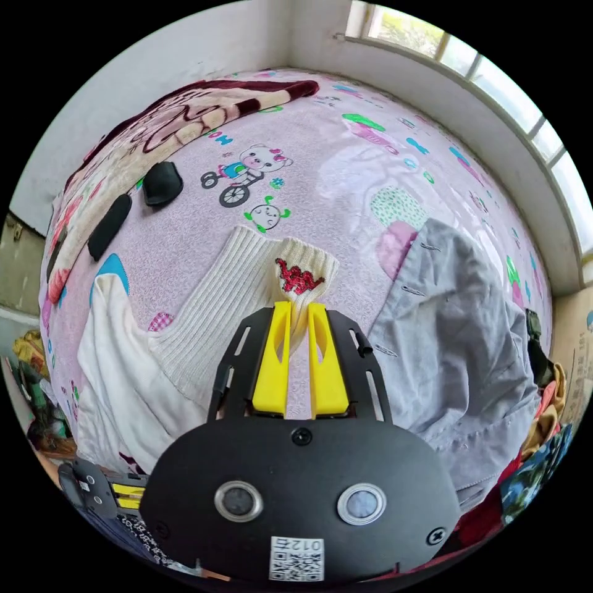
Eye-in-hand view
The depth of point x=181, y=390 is 199 millimetres.
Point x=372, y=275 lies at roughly 267 millimetres from the camera.
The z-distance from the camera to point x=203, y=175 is 291 millimetres.
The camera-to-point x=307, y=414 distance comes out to 218 millimetres.
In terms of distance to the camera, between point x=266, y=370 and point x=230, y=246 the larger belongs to point x=230, y=246.
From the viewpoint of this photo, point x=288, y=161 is 310 millimetres away.
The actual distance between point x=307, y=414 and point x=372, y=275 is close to 238 millimetres.
